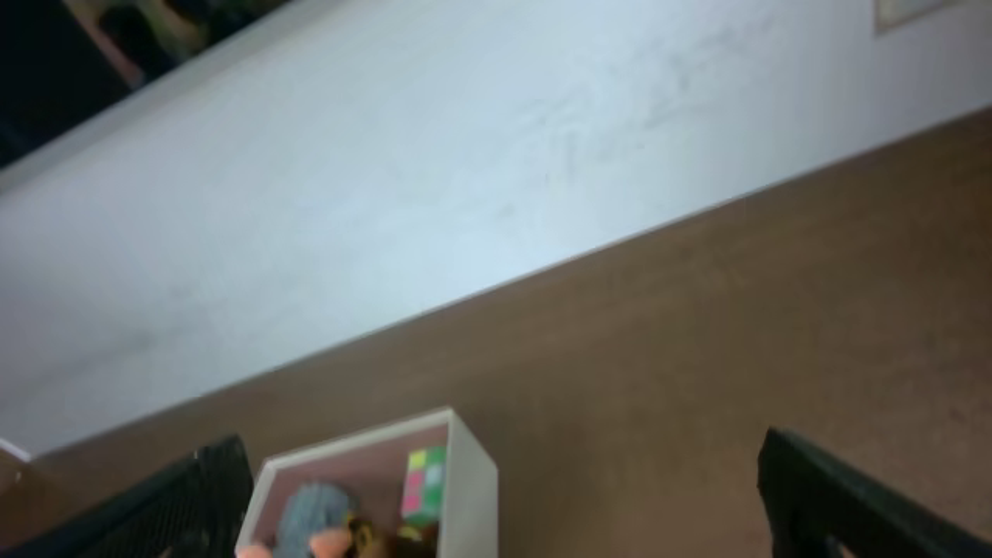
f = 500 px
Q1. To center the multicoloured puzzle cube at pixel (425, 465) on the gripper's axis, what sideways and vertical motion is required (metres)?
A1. left: 0.056 m / down: 0.242 m

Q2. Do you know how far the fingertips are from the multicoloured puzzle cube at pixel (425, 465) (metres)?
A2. 0.346 m

